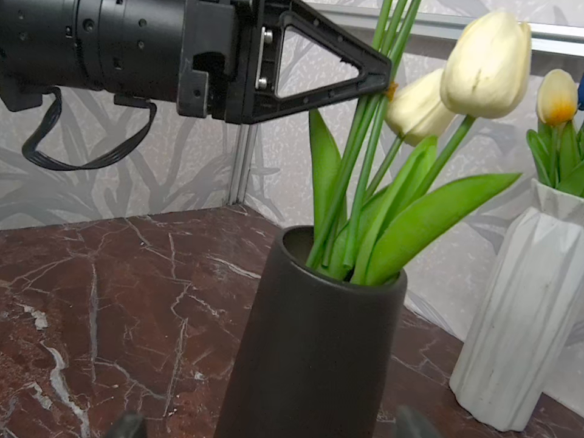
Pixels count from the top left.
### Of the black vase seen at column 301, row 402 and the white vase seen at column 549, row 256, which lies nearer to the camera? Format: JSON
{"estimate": "black vase"}

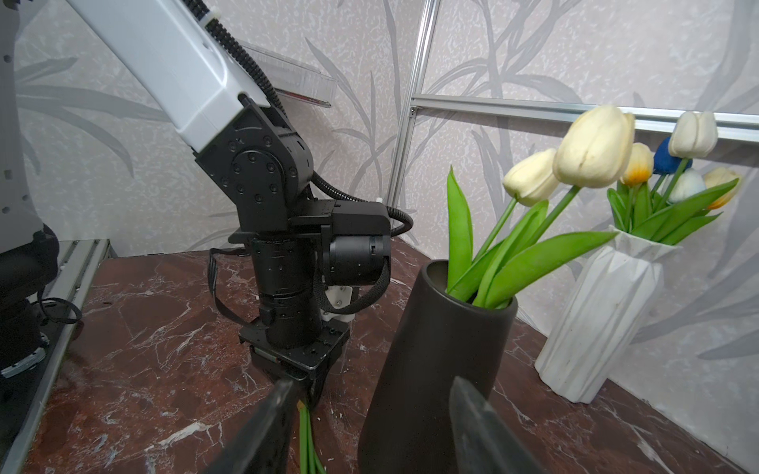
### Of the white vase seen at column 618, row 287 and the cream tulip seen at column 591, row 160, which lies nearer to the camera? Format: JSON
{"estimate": "cream tulip"}

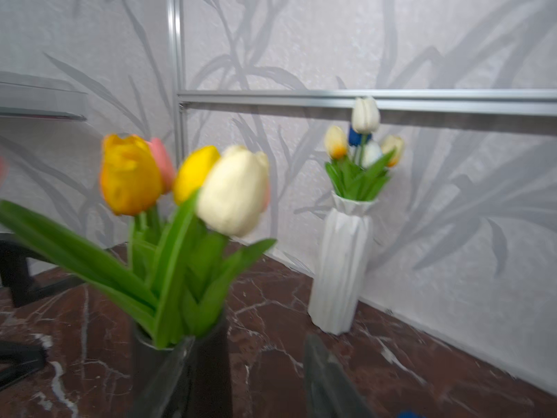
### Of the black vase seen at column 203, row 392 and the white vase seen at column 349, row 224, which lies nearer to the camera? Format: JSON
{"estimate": "black vase"}

